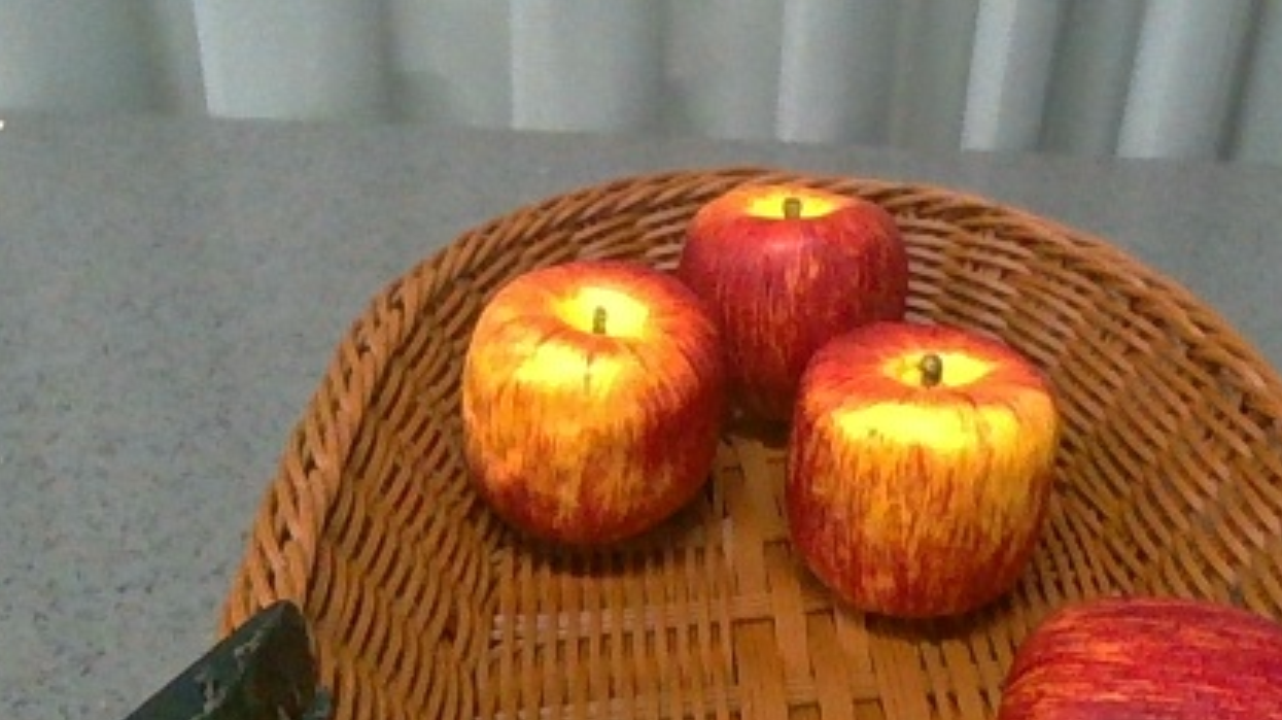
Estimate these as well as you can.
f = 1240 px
Input: Estimate the width of the red-and-yellow apple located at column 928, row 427: is it below 8 cm?
[A] No
[B] Yes
Output: B
Input: Without touching the camera, which way should the red-and-yellow apple be moved sideways so that it's centred horizontally in the frame?
[A] left
[B] right
Output: A
